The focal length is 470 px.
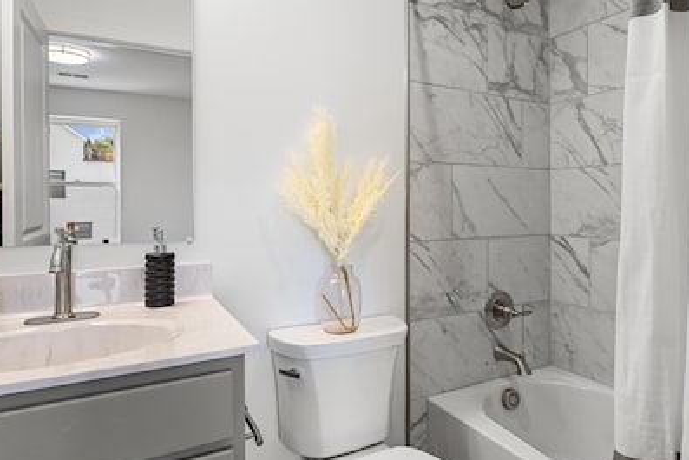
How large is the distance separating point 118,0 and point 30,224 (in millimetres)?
709

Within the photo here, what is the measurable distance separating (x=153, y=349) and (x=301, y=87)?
39.0 inches

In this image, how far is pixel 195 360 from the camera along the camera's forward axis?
3.26ft

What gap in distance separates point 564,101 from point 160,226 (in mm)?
1813

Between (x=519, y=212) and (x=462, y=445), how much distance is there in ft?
3.31

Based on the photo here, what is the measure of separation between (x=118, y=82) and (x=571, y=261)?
1964 mm

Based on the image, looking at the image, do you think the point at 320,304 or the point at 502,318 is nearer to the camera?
the point at 320,304

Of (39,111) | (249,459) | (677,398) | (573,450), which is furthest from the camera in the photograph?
(573,450)

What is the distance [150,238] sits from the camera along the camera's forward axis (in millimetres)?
1473

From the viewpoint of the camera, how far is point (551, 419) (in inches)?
81.3

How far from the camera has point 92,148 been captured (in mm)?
1426

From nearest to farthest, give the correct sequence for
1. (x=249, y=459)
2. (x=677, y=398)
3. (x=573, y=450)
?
(x=677, y=398)
(x=249, y=459)
(x=573, y=450)

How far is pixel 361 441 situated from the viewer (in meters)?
1.57

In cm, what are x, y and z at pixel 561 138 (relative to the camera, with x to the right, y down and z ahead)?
(104, -44, 212)

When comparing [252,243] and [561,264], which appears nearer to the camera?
[252,243]

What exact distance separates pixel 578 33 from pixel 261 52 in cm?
146

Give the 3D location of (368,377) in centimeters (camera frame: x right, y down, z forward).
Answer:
(9, 47, 155)

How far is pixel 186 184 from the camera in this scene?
4.90 ft

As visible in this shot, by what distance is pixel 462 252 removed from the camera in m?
1.97

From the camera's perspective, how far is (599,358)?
2.01 meters

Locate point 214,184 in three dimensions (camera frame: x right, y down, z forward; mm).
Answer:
(-415, -153, 1535)

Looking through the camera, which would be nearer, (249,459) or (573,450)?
(249,459)

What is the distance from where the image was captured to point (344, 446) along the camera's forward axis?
1548 mm
